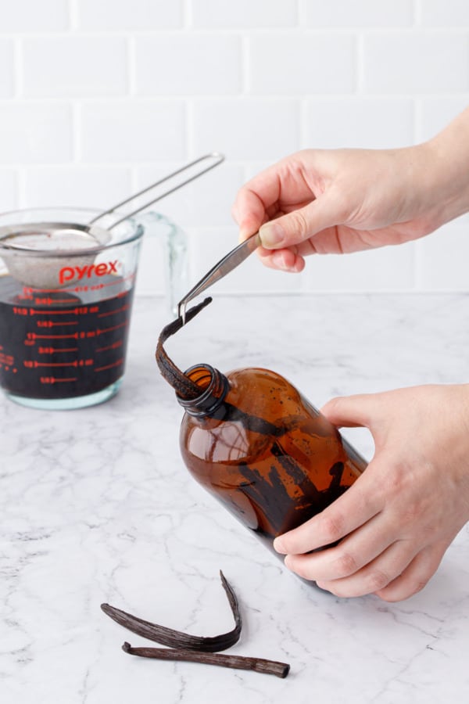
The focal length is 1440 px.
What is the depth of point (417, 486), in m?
1.01
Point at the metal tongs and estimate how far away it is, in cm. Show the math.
Pixel: (220, 271)
Opposite edges: (177, 310), (259, 235)
Size in the image = sqrt((259 - 177)^2 + (310 - 235)^2) = 111 px
Actual size: about 8.6 cm
Depth = focal length * actual size / size in the image = 1440 * 8.6 / 111 = 111.6 cm
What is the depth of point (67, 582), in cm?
110.1
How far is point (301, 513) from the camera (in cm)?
102.0
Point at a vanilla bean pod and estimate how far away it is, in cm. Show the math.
Pixel: (211, 659)
Opposite edges: (122, 648), (289, 669)
Size in the image = sqrt((289 - 122)^2 + (669 - 648)^2) = 168 px
Actual size: about 11.8 cm
Depth = focal length * actual size / size in the image = 1440 * 11.8 / 168 = 101.1 cm
